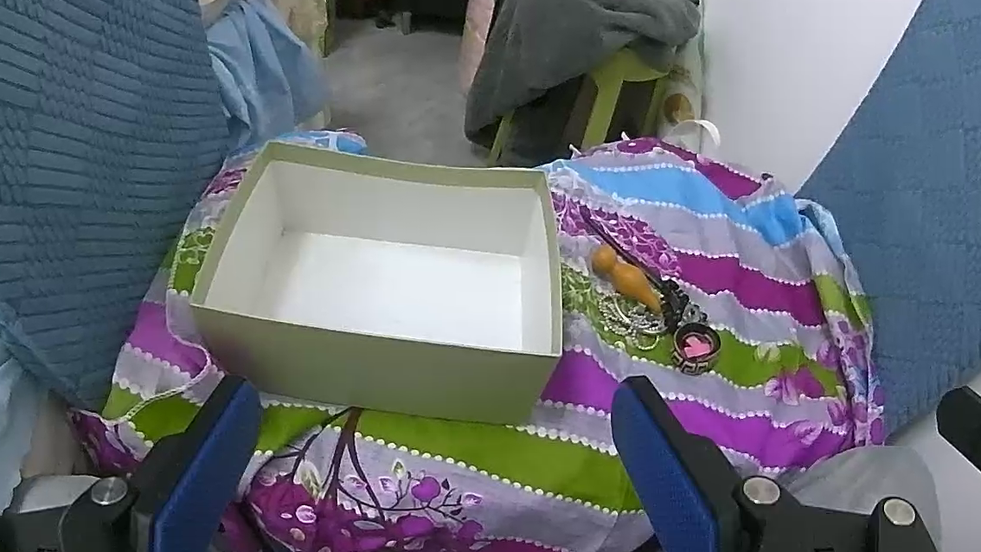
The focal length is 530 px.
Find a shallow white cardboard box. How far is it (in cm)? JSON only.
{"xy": [366, 282], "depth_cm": 48.0}
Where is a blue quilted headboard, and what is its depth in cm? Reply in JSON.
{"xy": [82, 114], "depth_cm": 31.4}
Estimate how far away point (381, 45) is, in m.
1.710
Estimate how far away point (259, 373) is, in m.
0.365
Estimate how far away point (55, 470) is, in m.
0.313
